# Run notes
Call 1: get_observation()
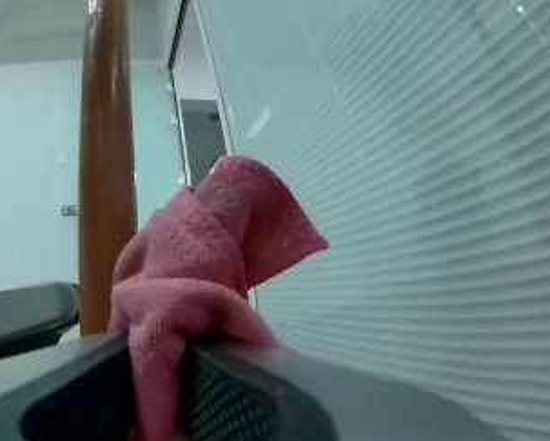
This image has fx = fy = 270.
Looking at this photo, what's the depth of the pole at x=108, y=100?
11.1 centimetres
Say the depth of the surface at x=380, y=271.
52.6 centimetres
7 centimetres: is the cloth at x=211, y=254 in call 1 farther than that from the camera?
yes
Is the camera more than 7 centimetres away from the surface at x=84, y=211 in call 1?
yes
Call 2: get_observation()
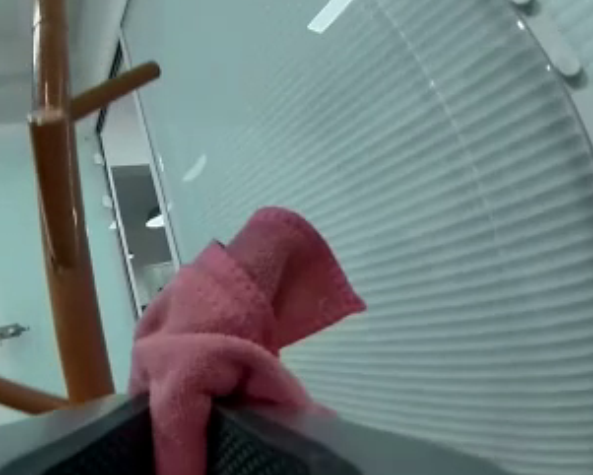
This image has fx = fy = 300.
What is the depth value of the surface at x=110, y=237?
134.5 centimetres
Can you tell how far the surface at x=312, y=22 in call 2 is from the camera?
45.4 centimetres
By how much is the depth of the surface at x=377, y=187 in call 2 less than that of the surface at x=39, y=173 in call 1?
63.3 centimetres
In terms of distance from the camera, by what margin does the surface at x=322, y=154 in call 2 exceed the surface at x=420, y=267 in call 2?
8.4 centimetres
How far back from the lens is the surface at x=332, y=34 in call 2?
43.8 centimetres
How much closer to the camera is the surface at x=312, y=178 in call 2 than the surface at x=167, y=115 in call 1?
114.6 centimetres
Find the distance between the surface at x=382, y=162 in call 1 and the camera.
49.7 centimetres
